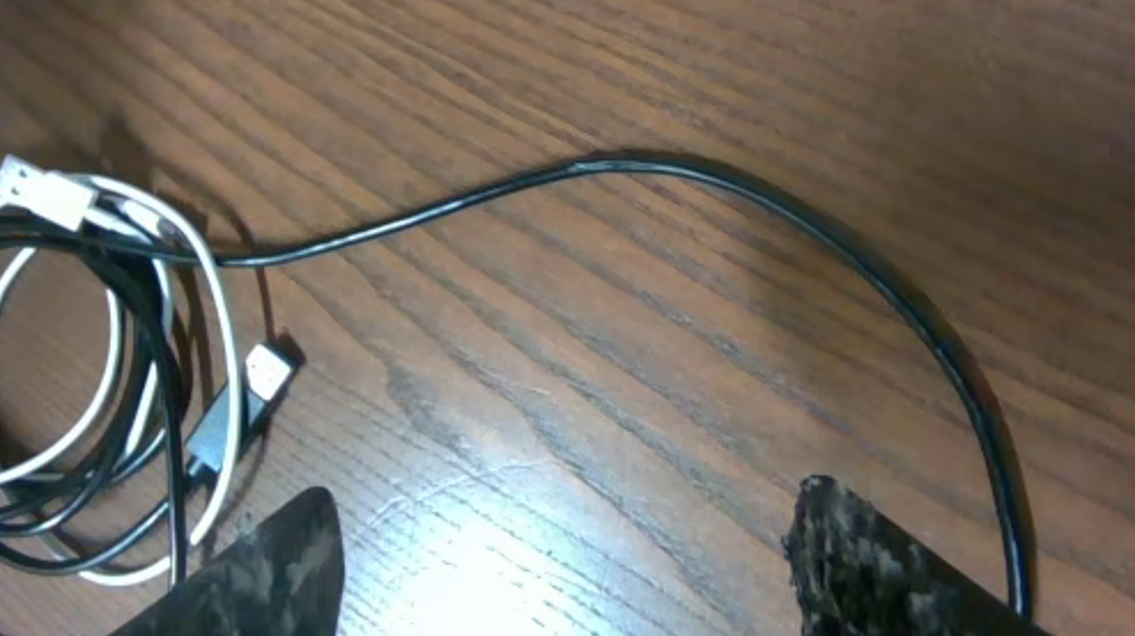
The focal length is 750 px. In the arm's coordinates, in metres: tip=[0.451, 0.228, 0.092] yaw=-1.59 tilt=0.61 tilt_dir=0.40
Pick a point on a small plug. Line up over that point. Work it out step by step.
Small plug: pixel (269, 368)
Going straight down, the gripper lands at: (657, 480)
Error right in the picture: about -0.112 m
Error up in the picture: about 0.028 m
Picture right, in the arm's axes = (cos(yaw), sin(yaw)) = (cos(-1.59), sin(-1.59)) = (-0.019, -1.000)
Picture up, in the arm's axes = (-sin(yaw), cos(yaw)) = (1.000, -0.019)
Move = error right * picture right + error up * picture up = -0.112 * (-0.019, -1.000) + 0.028 * (1.000, -0.019) = (0.030, 0.111) m
New position = tip + move = (0.451, 0.228) + (0.030, 0.111) = (0.481, 0.339) m
Distance to move = sqrt(0.030^2 + 0.111^2) = 0.115 m
Lined up already (within 0.02 m)? 0.115 >= 0.02, so no
